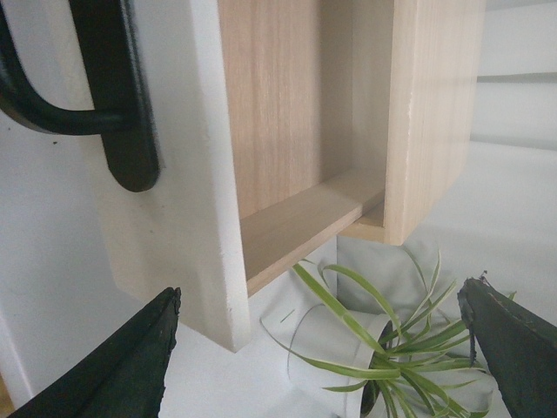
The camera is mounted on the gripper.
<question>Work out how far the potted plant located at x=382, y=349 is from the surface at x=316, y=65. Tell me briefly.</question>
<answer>Somewhere around 38.2 cm.</answer>
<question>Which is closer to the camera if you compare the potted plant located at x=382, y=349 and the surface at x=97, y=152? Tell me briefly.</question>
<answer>Looks like the surface at x=97, y=152.</answer>
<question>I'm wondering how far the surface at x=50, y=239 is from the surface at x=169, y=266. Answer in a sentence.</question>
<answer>The distance is about 17.0 cm.</answer>
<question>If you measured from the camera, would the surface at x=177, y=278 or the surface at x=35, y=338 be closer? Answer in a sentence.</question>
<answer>Pretty sure it's the surface at x=177, y=278.</answer>
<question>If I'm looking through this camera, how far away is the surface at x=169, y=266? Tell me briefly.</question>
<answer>About 12.5 cm from the camera.</answer>
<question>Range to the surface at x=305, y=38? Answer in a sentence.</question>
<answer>The camera is 24.3 cm from the surface at x=305, y=38.</answer>
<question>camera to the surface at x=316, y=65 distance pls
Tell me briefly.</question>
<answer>Estimated at 25.7 cm.</answer>
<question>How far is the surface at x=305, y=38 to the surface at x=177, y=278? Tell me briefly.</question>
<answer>Estimated: 19.7 cm.</answer>
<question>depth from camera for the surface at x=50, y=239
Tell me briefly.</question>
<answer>Maybe 24.3 cm.</answer>
